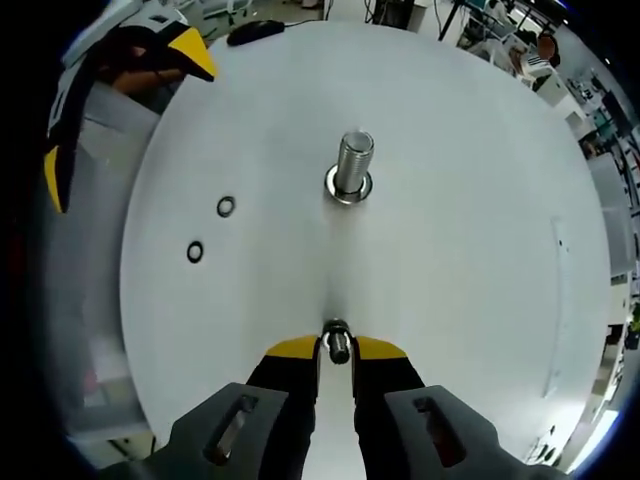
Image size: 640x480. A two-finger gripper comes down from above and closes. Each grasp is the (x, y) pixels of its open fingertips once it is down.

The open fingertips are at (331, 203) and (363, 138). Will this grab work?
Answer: Yes

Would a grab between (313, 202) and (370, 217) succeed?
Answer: No

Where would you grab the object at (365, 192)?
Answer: [[321, 164], [380, 178]]

